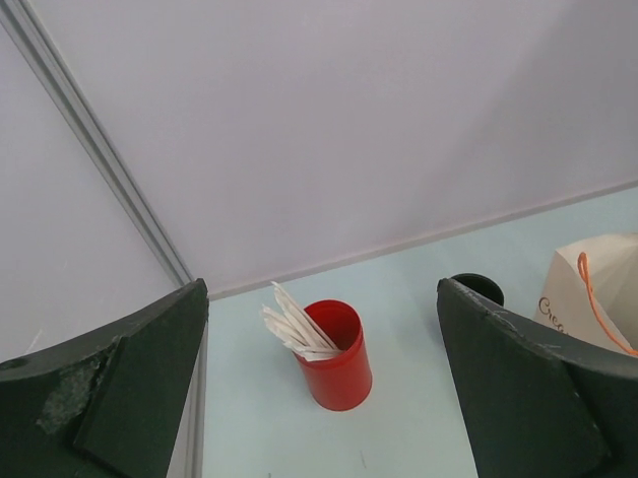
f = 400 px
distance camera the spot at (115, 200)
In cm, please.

65.5cm

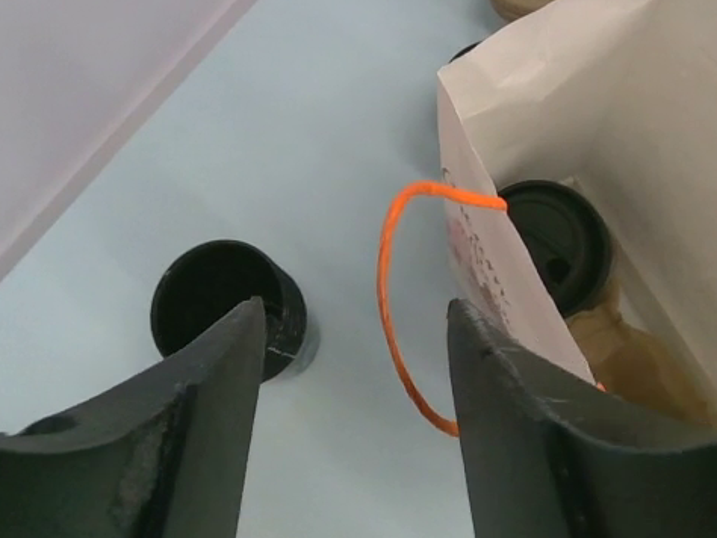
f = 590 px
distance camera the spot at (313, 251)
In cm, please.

51.7cm

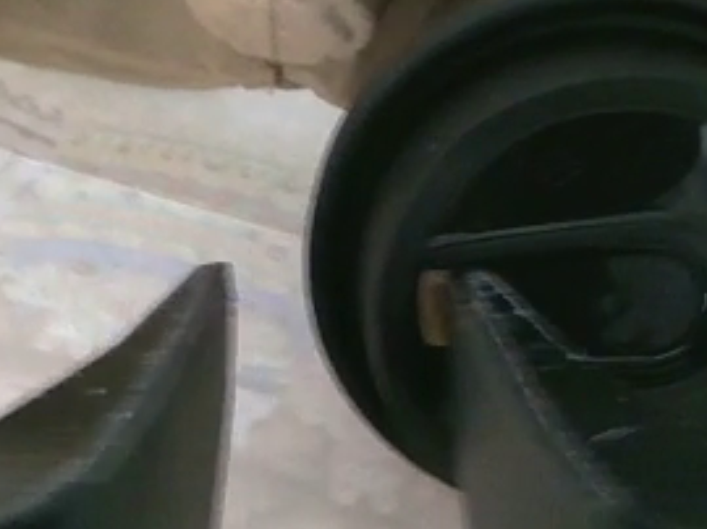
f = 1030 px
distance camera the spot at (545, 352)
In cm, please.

10.7cm

